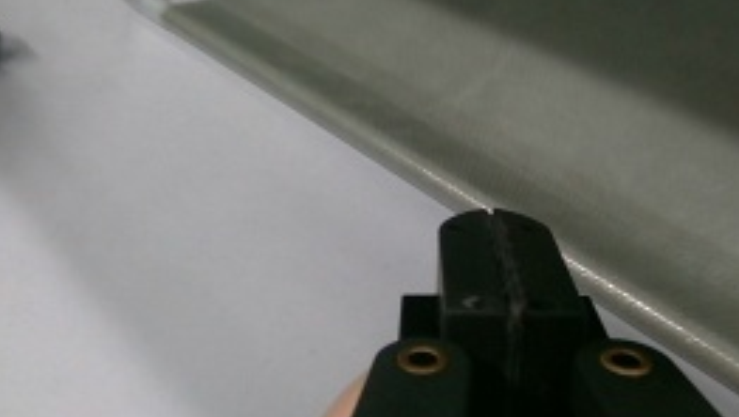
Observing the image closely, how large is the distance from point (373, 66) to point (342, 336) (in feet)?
0.361

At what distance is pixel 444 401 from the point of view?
63 mm

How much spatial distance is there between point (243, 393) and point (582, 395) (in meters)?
0.128

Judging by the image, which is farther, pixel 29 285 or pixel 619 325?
pixel 29 285

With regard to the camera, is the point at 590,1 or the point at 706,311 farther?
the point at 590,1

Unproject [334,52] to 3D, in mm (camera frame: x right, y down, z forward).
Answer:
(-13, -62, 248)

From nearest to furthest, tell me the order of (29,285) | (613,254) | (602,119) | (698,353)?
1. (698,353)
2. (613,254)
3. (602,119)
4. (29,285)

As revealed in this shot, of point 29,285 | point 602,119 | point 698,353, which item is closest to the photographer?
point 698,353

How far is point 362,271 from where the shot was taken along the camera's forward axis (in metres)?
0.187

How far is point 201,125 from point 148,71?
4.8cm

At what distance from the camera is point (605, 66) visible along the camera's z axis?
20.8cm

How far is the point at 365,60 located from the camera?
0.240 metres

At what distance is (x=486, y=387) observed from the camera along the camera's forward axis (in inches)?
2.99

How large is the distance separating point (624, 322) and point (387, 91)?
118 millimetres

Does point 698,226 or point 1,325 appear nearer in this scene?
point 698,226

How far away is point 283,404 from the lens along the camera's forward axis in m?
0.170

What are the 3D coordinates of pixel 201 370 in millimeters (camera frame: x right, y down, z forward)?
(-48, 47, 182)

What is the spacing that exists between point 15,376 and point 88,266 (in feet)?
0.130

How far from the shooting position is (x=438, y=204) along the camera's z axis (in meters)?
0.195

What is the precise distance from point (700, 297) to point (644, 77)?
0.083 m

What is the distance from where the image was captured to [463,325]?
7.6 cm

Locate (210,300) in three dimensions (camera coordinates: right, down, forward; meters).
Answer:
(-0.049, 0.029, 0.196)

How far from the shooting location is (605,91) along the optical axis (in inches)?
7.95
